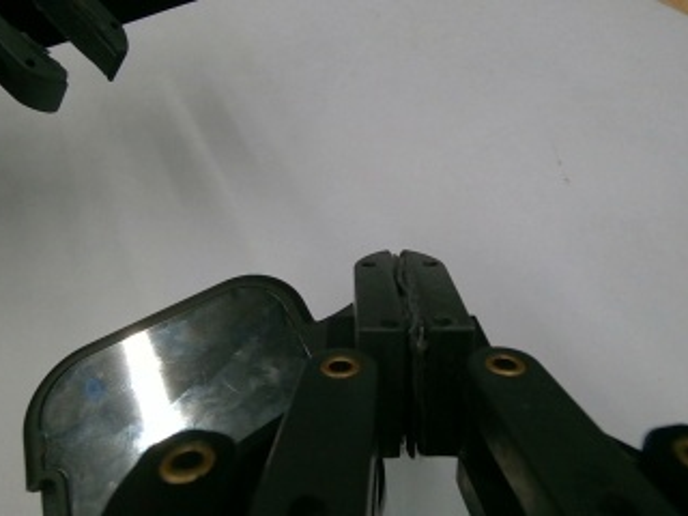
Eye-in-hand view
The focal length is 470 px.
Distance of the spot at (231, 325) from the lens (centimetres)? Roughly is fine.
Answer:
13 centimetres
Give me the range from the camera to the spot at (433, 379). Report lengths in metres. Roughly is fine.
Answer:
0.08 metres
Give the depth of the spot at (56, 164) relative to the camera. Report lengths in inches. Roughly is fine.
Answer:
12 inches
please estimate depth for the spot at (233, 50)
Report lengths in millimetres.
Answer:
357 millimetres
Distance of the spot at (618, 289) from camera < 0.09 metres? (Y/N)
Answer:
N
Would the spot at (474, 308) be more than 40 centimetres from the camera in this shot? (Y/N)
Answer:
N
